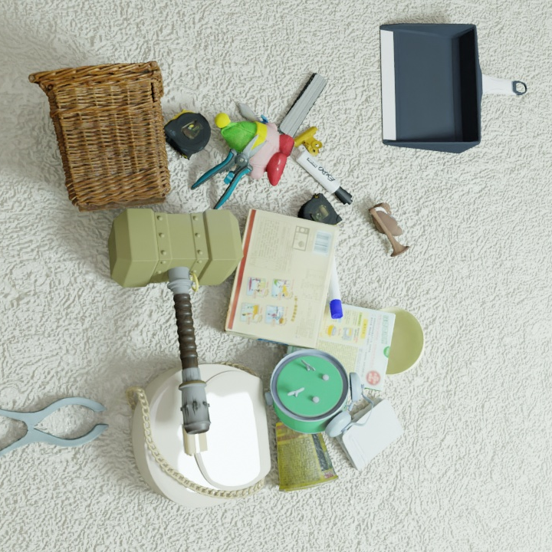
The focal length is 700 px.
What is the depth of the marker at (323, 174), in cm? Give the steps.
Opposite edges: (294, 148), (350, 204)
Physical size parallel to the image plane ≈ 13.8 cm
Size in the image = √((350 − 294)² + (204 − 148)²) = 79 px
Depth = focal length × physical size ÷ size in the image = 700 × 13.8 ÷ 79 = 122.3 cm
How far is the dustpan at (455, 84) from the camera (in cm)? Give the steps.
Opposite edges: (381, 87), (527, 88)
Physical size parallel to the image plane ≈ 27.6 cm
Size in the image = √((527 − 381)² + (88 − 87)²) = 146 px
Depth = focal length × physical size ÷ size in the image = 700 × 27.6 ÷ 146 = 132.3 cm
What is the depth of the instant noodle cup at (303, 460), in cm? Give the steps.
Opposite edges: (281, 422), (281, 490)
Physical size parallel to the image plane ≈ 11.1 cm
Size in the image = 490 − 422 = 68 px
Depth = focal length × physical size ÷ size in the image = 700 × 11.1 ÷ 68 = 114.3 cm
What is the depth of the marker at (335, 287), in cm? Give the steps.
Opposite edges: (332, 262), (338, 319)
Physical size parallel to the image plane ≈ 9.7 cm
Size in the image = √((338 − 332)² + (319 − 262)²) = 57 px
Depth = focal length × physical size ÷ size in the image = 700 × 9.7 ÷ 57 = 119.1 cm
